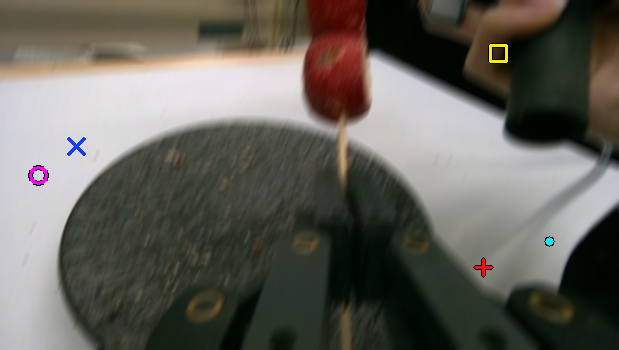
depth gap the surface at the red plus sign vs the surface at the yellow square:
85 millimetres
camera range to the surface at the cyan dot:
242 millimetres
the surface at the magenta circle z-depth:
217 millimetres
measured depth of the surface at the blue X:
248 millimetres
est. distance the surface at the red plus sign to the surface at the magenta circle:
310 millimetres
